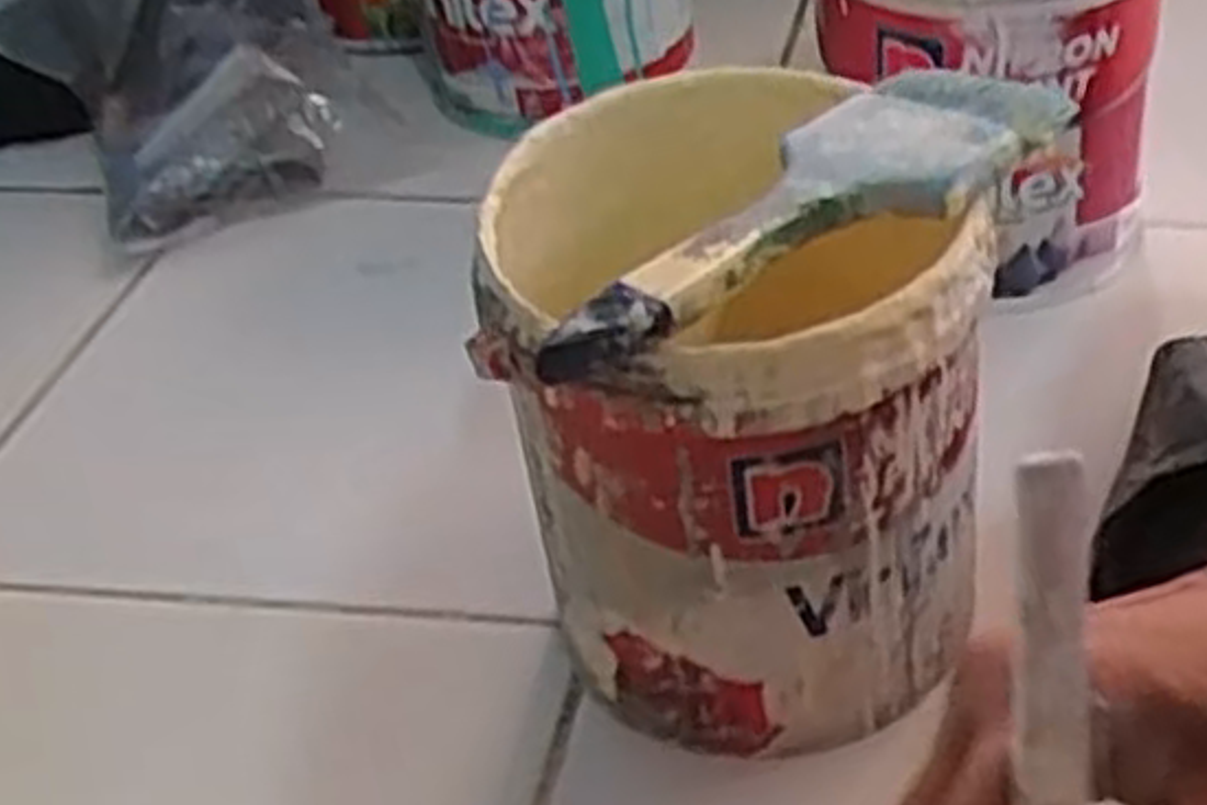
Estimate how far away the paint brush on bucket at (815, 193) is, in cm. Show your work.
Edge pixels: (538, 347), (1075, 104)
Physical span ≈ 18.5 cm
Apparent span = √((1075 - 538)² + (347 - 104)²) = 589 px
Focal length ≈ 1480 px
Depth = focal length · physical span / apparent span = 1480 · 18.5 / 589 = 46.5 cm
